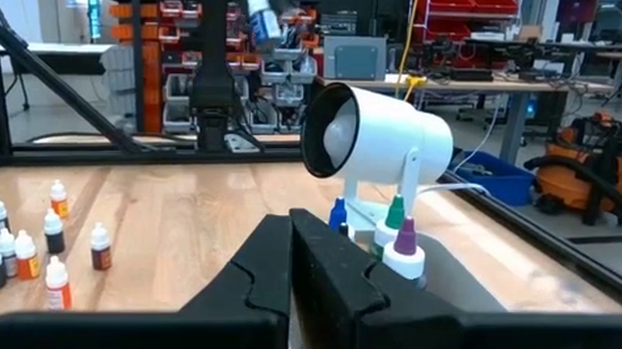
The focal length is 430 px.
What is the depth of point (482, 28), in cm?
378.6
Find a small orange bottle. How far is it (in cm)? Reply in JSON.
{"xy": [25, 247], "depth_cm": 40.6}
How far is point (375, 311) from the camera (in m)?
0.058
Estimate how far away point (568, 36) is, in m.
3.972
